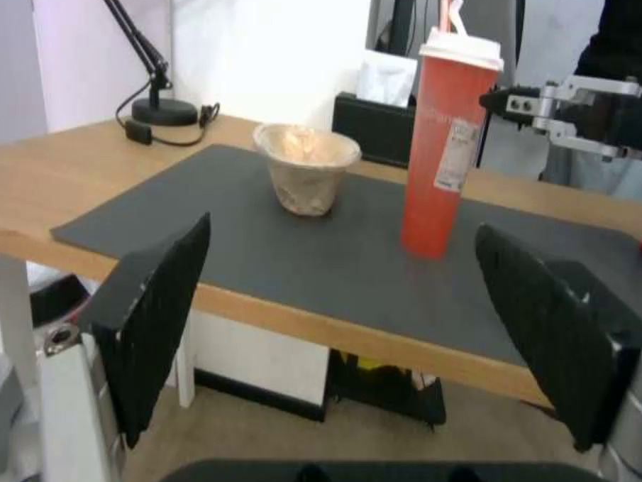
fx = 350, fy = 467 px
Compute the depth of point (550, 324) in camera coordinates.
~9.3 cm
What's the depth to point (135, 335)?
~8.2 cm
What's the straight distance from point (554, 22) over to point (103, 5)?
~297.1 cm
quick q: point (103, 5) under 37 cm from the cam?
No
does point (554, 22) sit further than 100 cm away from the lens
Yes
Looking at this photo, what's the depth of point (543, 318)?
~9.6 cm
